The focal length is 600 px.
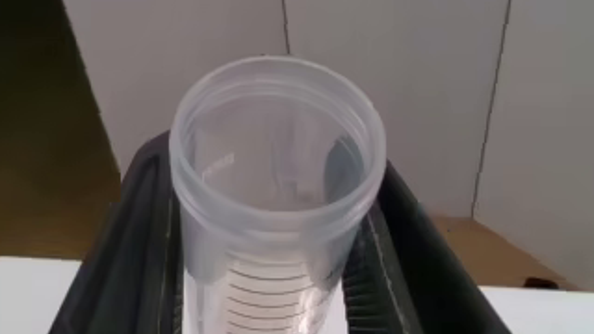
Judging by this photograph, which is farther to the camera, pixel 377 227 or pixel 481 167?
pixel 481 167

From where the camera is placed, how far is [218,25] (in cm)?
112.8

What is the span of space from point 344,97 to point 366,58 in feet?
3.756

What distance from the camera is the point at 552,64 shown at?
3.645ft

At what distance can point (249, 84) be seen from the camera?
0.105 m

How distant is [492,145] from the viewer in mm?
1304

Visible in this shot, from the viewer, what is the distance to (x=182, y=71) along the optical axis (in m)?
1.143

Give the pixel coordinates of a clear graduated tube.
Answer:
[270,247]

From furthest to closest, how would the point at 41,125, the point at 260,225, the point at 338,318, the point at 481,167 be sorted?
the point at 41,125 > the point at 481,167 > the point at 338,318 > the point at 260,225

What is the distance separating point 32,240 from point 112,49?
790 millimetres

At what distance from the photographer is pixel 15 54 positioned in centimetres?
234.7

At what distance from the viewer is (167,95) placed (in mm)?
1149

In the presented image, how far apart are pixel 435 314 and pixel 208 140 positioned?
46mm

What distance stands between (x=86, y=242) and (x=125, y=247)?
5.163 ft

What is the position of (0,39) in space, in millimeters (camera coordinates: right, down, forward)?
(-1286, -558, 2457)

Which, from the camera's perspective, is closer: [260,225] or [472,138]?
[260,225]

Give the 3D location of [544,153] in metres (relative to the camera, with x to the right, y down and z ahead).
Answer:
(0.458, -0.025, 1.214)

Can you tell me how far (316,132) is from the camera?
0.354ft
